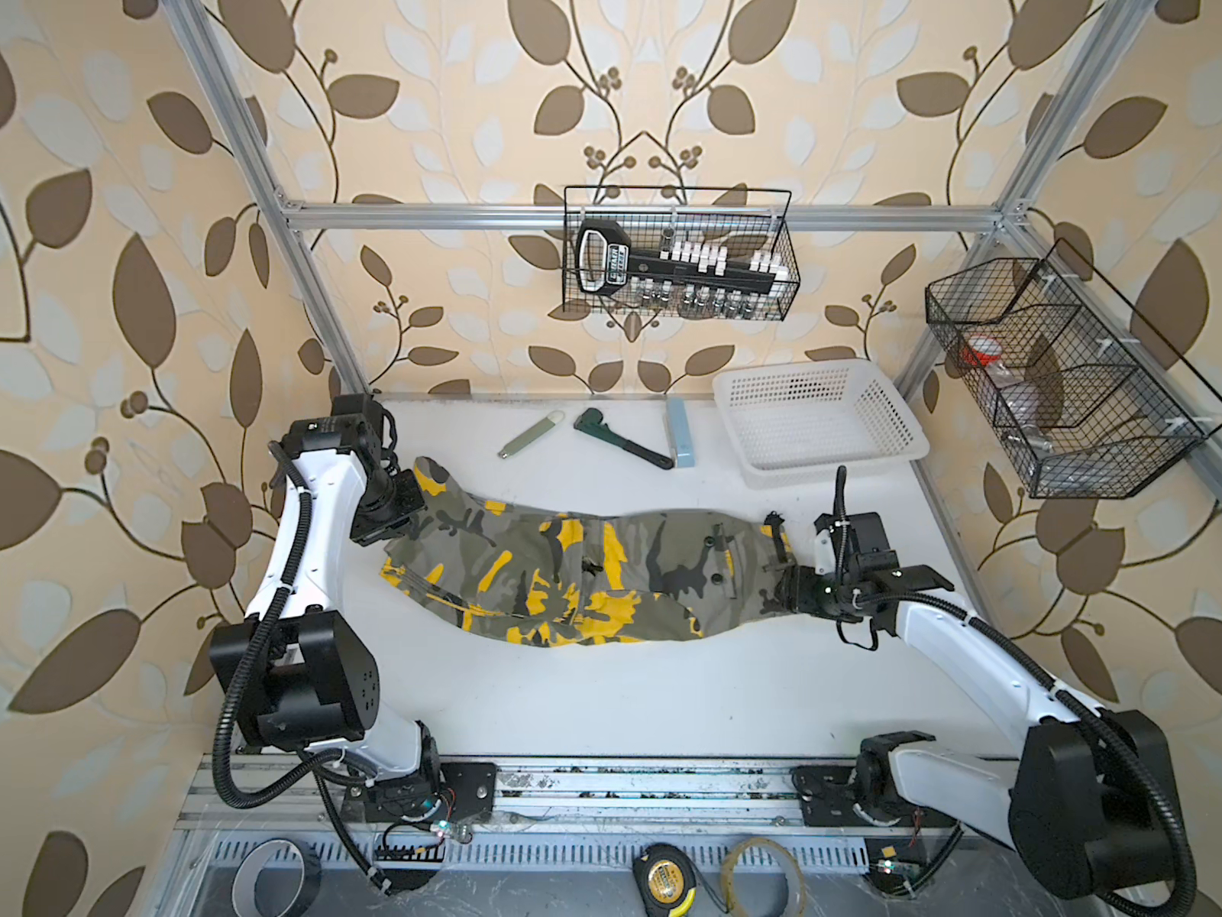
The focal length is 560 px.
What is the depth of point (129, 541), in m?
0.661
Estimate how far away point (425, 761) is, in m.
0.674
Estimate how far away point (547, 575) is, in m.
0.938
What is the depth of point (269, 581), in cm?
46.1
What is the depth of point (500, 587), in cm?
91.2
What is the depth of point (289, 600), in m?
0.447
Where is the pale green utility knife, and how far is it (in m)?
(541, 427), 1.170 m
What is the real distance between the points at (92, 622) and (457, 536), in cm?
42.5
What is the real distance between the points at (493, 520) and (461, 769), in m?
0.380
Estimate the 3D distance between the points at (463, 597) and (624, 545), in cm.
28.0
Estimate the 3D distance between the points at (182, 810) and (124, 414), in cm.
52.7
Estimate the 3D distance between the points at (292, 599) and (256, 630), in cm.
3.2
